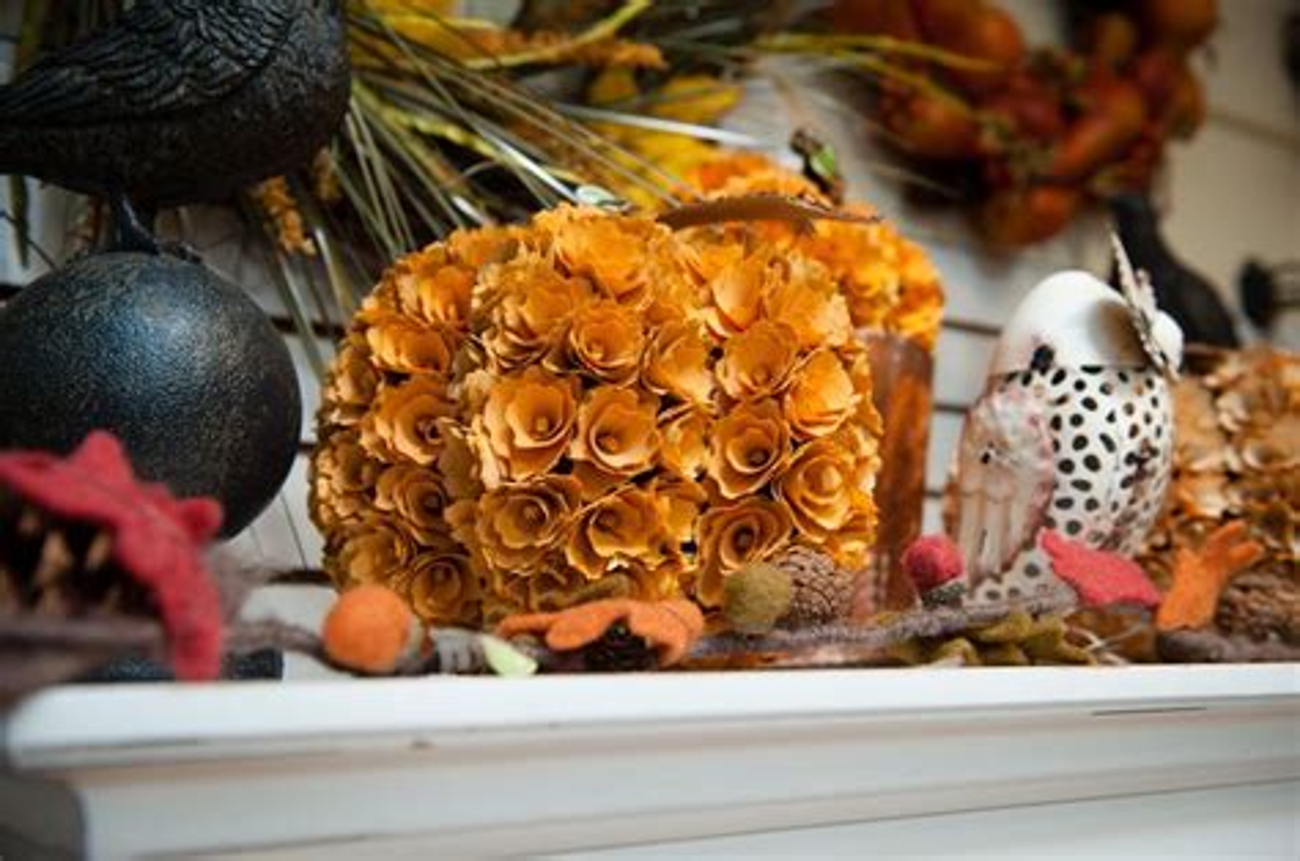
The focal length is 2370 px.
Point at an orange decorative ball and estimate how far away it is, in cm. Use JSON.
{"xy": [368, 629], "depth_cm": 76.0}
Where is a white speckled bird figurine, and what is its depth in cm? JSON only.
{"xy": [1065, 431], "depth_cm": 106.5}
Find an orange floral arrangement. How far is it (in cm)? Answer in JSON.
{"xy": [593, 418], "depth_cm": 90.5}
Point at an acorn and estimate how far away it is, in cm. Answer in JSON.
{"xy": [788, 593], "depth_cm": 87.9}
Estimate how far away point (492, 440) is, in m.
0.903
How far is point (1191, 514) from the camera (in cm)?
120.4
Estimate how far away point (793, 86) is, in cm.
139.4
